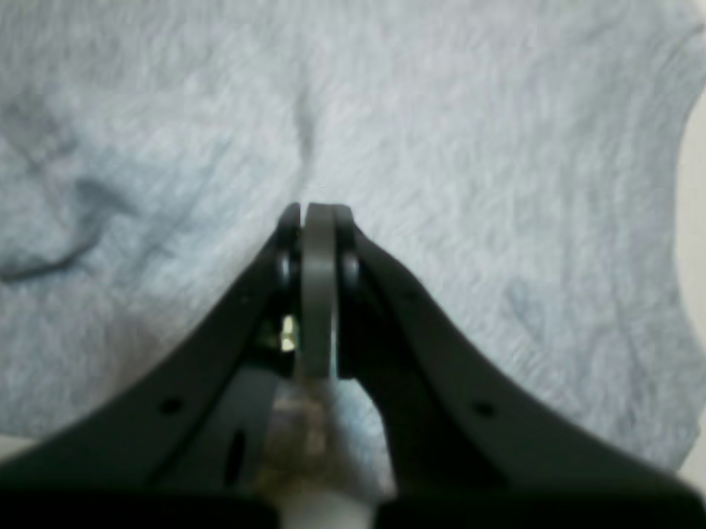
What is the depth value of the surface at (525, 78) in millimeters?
188 mm
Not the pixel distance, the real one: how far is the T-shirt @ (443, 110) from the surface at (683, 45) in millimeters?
124 mm
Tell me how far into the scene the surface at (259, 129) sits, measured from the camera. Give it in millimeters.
170 mm
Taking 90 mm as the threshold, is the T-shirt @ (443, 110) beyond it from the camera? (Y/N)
Y
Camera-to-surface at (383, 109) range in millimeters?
179 mm
